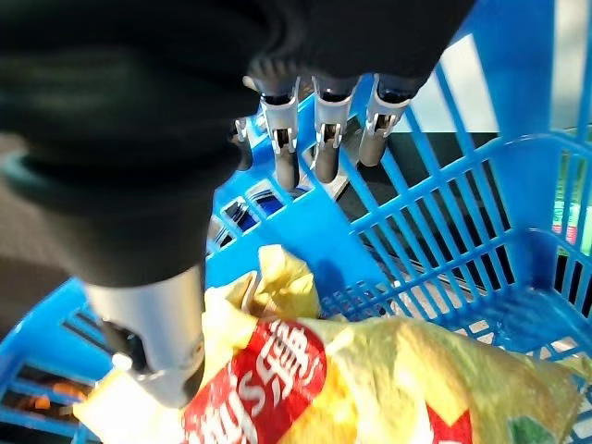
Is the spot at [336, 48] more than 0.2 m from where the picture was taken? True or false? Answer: False.
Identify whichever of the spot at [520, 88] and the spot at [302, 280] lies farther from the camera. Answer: The spot at [302, 280].
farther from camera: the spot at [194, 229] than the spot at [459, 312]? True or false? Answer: False.
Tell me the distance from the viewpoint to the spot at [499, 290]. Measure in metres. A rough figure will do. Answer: 0.27 m.
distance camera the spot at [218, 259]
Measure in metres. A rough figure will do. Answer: 0.24 m.
